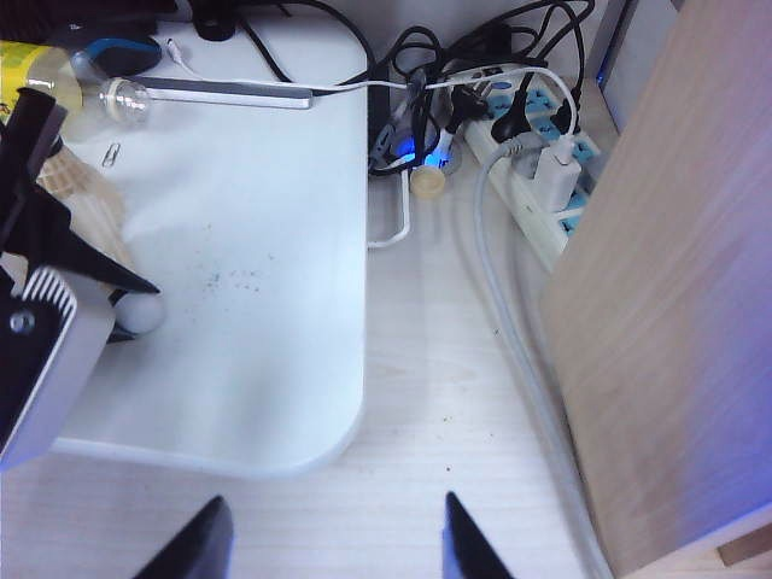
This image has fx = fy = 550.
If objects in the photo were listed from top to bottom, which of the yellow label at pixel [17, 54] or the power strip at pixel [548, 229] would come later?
the power strip

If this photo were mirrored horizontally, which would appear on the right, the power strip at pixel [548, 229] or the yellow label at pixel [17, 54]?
the yellow label

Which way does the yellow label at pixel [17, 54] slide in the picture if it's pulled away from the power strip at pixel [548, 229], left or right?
left

